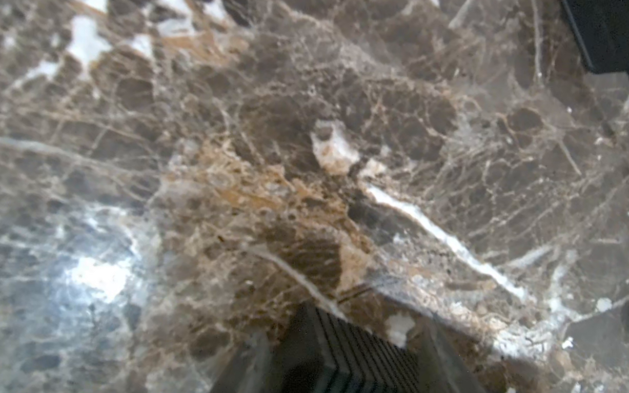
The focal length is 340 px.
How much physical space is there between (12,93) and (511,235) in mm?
155

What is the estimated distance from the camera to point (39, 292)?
0.312 ft

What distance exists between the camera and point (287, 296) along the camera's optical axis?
0.11 meters

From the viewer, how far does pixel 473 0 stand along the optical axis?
10.4 centimetres

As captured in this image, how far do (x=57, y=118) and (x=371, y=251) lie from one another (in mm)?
92

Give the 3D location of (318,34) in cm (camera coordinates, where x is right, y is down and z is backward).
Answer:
(0.1, -4.4, -9.6)

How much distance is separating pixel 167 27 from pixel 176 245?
0.177ft

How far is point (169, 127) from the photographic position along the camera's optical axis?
0.09 m

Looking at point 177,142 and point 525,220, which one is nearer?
point 177,142

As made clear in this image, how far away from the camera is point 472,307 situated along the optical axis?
128 mm

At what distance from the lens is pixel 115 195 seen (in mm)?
94

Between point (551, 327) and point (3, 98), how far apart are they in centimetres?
19.2

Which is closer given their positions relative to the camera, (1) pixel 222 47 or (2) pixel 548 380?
(1) pixel 222 47

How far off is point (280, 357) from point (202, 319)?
0.03 metres

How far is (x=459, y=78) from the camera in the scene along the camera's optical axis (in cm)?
10.9

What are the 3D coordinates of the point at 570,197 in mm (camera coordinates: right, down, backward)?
(102, 0, -129)

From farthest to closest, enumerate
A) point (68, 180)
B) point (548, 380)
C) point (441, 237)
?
1. point (548, 380)
2. point (441, 237)
3. point (68, 180)

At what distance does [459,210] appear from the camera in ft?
0.39

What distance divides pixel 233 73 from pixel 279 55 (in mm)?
14

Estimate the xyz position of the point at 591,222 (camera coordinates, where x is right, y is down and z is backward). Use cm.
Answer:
(11.4, 1.0, -13.4)

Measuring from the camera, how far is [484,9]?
0.11 m

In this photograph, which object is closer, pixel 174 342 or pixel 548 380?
pixel 174 342

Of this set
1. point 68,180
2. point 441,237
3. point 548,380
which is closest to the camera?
point 68,180
